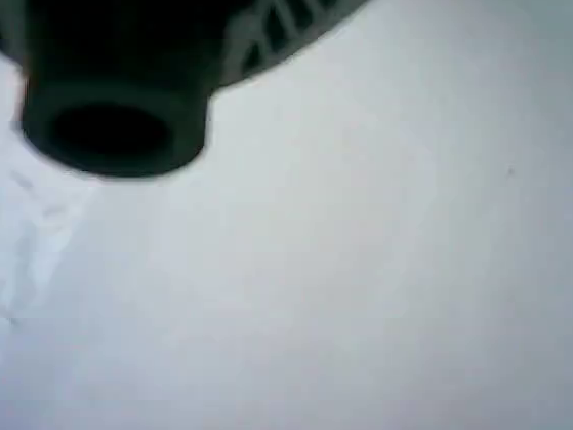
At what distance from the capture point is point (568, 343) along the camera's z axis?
26.5 cm

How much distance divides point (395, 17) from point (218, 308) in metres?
0.17

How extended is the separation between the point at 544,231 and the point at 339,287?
113 mm

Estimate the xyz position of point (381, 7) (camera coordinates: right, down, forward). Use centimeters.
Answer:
(4.4, -9.7, 21.6)

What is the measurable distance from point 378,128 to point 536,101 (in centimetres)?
7.9

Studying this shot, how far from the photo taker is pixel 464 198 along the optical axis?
0.24 meters

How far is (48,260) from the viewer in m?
0.25

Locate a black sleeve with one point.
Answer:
(112,117)

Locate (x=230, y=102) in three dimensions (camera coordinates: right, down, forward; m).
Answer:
(-0.028, -0.055, 0.228)

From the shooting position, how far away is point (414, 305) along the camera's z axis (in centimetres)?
25.8

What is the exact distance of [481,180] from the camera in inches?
9.42

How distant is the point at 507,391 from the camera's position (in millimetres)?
273

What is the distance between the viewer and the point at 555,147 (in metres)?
0.23

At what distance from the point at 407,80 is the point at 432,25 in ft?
0.09

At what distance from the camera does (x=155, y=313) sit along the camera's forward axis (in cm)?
25.8
